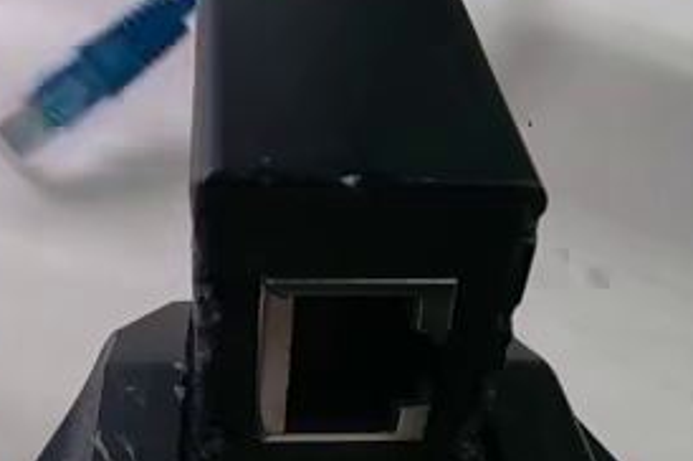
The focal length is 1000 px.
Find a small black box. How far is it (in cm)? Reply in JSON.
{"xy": [370, 198], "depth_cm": 6.2}
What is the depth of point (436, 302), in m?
0.07
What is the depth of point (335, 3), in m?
0.08
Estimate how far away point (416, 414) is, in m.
0.07
